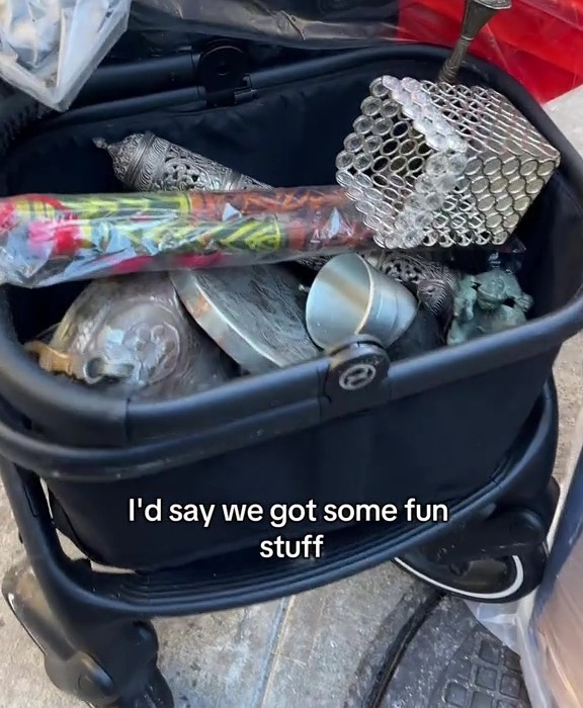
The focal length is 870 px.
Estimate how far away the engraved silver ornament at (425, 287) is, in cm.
71.8
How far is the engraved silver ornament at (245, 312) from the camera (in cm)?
64.2
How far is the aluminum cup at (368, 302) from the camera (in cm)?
65.7
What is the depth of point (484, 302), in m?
0.70
